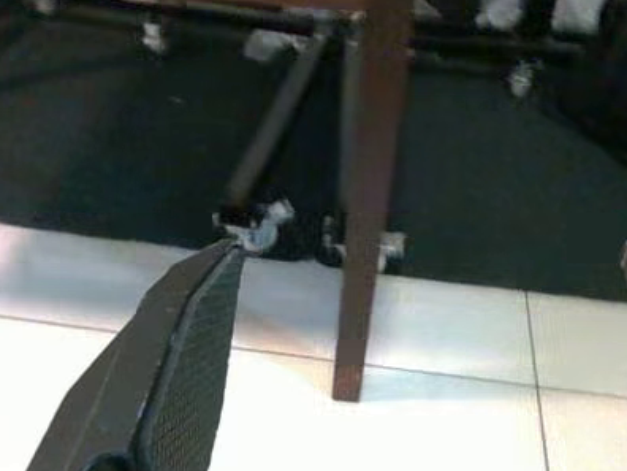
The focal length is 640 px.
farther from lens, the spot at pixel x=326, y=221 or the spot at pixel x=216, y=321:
the spot at pixel x=326, y=221
